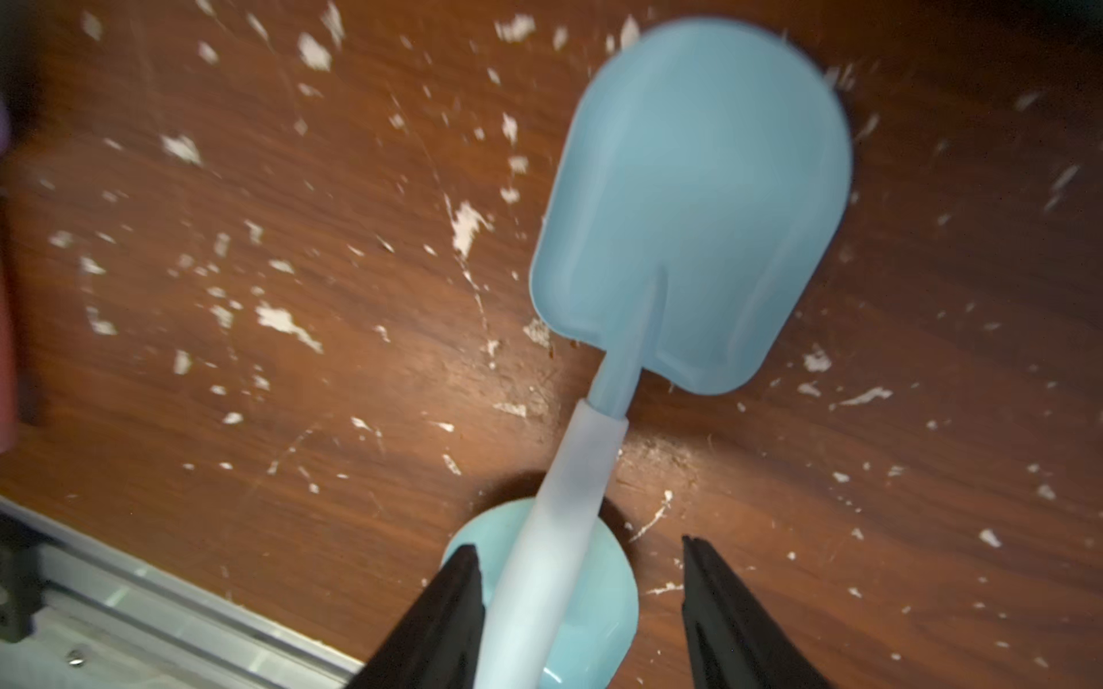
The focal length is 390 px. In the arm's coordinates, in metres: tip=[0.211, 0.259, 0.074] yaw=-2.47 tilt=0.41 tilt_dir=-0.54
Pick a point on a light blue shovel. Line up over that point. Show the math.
Light blue shovel: at (702, 180)
Spot straight below the gripper: (588, 502)
Error right in the image ≈ 0.036 m
Error up in the image ≈ 0.099 m
Image right, in the arm's axes = (cos(yaw), sin(yaw)) = (cos(-2.47), sin(-2.47)) = (-0.783, -0.622)
Image up, in the arm's axes = (-sin(yaw), cos(yaw)) = (0.622, -0.783)
Move = error right × image right + error up × image up = 0.036 × (-0.783, -0.622) + 0.099 × (0.622, -0.783) = (0.033, -0.100) m
Goal = tip + move = (0.211, 0.259) + (0.033, -0.100) = (0.244, 0.159) m
Length of the move = √(0.033² + (-0.100)²) = 0.105 m
Lined up to begin with (within 0.02 m)? 0.105 ≥ 0.02, so no
